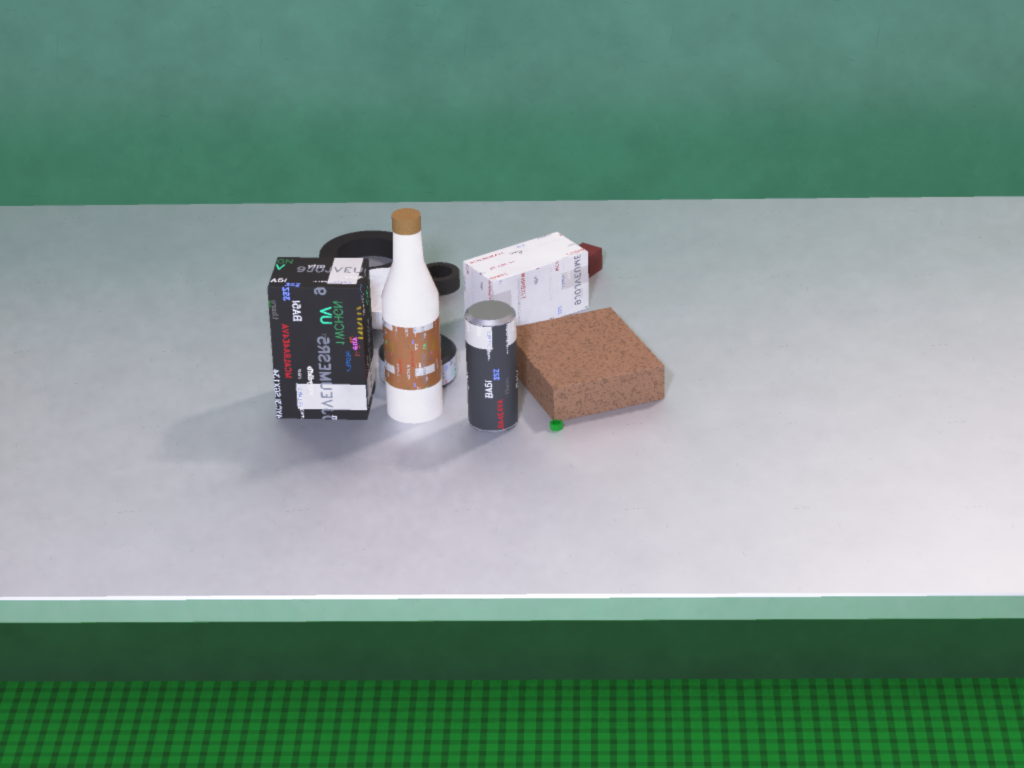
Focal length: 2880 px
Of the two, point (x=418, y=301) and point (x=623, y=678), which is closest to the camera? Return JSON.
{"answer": "point (x=418, y=301)"}
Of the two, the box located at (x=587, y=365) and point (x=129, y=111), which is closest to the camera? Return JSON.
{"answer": "box located at (x=587, y=365)"}
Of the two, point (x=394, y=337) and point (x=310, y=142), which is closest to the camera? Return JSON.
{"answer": "point (x=394, y=337)"}
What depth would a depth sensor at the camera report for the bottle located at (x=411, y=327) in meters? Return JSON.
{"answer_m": 2.99}
